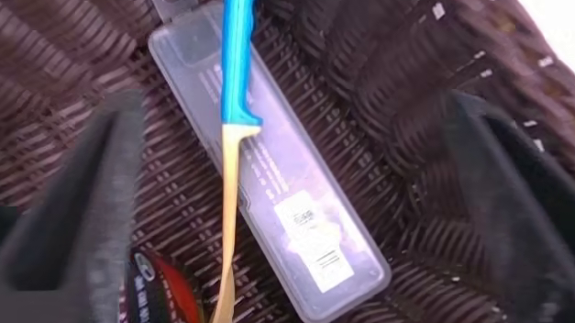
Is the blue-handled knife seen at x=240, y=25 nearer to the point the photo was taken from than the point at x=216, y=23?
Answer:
yep
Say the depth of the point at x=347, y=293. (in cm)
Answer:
21.0 cm
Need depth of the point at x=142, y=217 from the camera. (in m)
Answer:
0.240 m
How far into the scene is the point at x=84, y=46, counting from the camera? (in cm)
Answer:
22.7 cm
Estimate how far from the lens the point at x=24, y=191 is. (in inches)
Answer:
9.6 in
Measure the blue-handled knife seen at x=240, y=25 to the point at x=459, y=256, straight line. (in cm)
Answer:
10.6 cm
